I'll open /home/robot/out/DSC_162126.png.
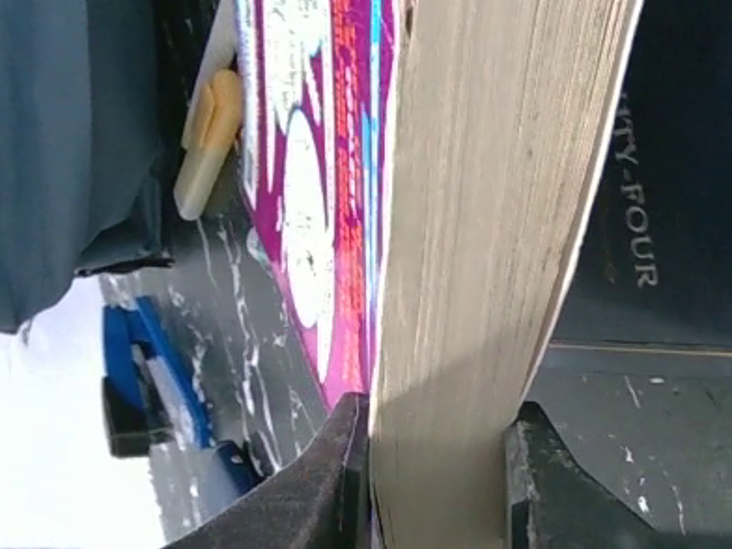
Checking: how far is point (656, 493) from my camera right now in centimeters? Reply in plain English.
The camera sees point (656, 493) at a depth of 20 cm.
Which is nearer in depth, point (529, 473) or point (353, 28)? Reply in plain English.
When point (529, 473) and point (353, 28) are compared by distance to the camera, the closer is point (529, 473).
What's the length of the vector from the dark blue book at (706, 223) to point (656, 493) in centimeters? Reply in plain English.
A straight line from the dark blue book at (706, 223) to point (656, 493) would be 8 cm long.
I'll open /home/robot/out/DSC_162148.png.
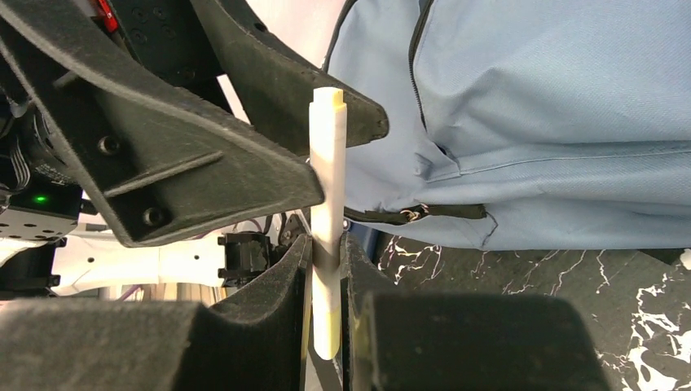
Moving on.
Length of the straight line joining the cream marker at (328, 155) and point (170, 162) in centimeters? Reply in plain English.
From the cream marker at (328, 155) to point (170, 162) it is 5 cm.
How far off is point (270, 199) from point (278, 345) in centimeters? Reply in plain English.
Measured in 3D, the distance from point (278, 345) to point (270, 199) is 6 cm.
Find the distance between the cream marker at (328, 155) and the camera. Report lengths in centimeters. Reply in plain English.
The camera sees the cream marker at (328, 155) at a depth of 12 cm.
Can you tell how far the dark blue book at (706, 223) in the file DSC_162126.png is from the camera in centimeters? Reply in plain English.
Along the camera's viewing axis, the dark blue book at (706, 223) in the file DSC_162126.png is 15 cm out.
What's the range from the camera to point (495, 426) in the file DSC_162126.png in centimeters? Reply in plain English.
The range from the camera to point (495, 426) in the file DSC_162126.png is 12 cm.
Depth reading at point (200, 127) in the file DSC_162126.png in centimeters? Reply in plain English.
The scene depth at point (200, 127) in the file DSC_162126.png is 43 cm.
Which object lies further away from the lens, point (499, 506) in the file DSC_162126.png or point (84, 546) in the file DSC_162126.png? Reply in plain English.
Depth comparison of point (499, 506) in the file DSC_162126.png and point (84, 546) in the file DSC_162126.png: the farther is point (84, 546) in the file DSC_162126.png.
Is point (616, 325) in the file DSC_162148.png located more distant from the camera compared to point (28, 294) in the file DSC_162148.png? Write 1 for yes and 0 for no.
0
